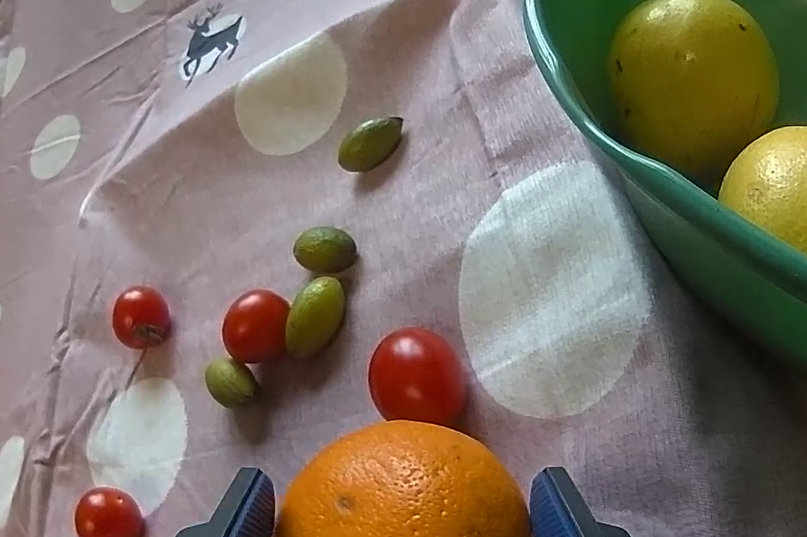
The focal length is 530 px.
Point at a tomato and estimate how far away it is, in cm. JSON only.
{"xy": [416, 375], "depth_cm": 14.5}
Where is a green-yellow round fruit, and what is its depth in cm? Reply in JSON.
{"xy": [692, 62], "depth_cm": 11.1}
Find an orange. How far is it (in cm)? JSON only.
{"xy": [401, 526], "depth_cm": 10.1}
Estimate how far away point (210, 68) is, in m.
0.337
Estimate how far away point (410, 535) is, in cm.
10.0
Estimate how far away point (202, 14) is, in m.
0.376
